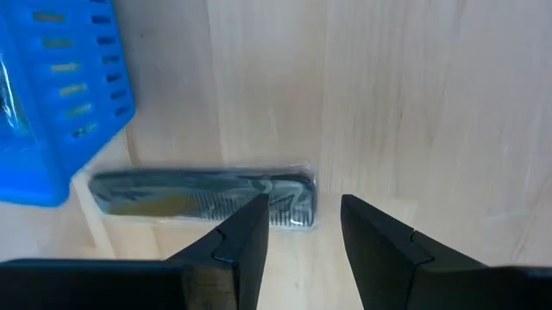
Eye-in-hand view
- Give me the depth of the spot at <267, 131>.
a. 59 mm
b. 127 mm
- b. 127 mm
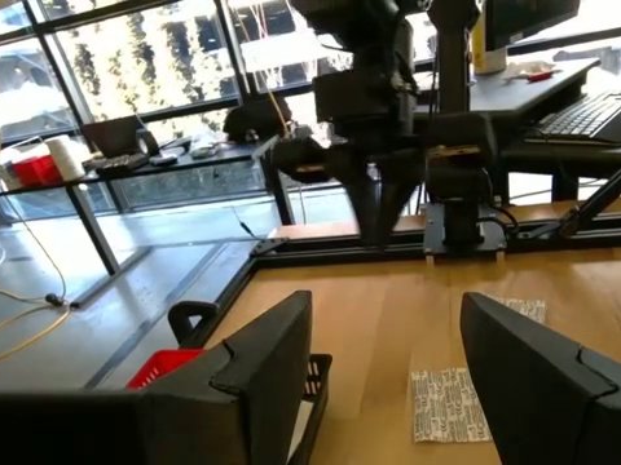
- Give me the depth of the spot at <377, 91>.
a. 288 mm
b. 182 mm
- a. 288 mm
